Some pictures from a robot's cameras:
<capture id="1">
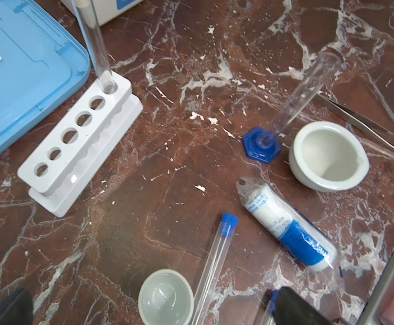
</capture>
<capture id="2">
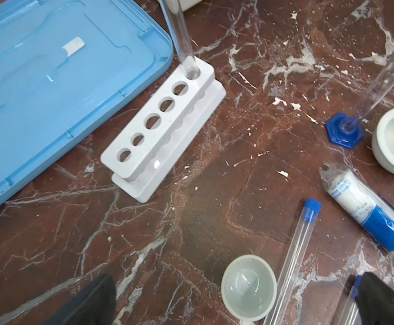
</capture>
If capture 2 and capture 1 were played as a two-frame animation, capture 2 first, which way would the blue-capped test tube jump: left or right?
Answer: Left.
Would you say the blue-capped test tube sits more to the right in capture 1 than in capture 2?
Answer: No.
